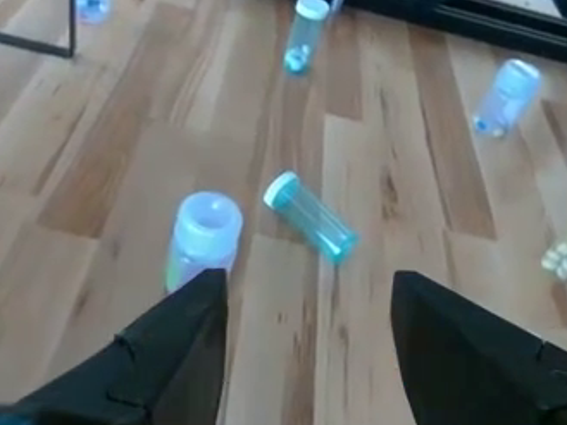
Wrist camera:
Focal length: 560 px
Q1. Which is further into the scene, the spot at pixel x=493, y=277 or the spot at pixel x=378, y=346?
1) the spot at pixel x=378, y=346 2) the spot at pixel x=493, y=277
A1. 2) the spot at pixel x=493, y=277

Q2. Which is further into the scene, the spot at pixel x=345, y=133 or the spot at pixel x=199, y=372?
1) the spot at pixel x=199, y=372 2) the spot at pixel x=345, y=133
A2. 2) the spot at pixel x=345, y=133

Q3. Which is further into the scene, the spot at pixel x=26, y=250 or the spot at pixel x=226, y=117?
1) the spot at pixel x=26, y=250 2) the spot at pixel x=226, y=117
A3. 2) the spot at pixel x=226, y=117

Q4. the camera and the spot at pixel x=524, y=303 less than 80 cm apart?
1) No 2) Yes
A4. 2) Yes

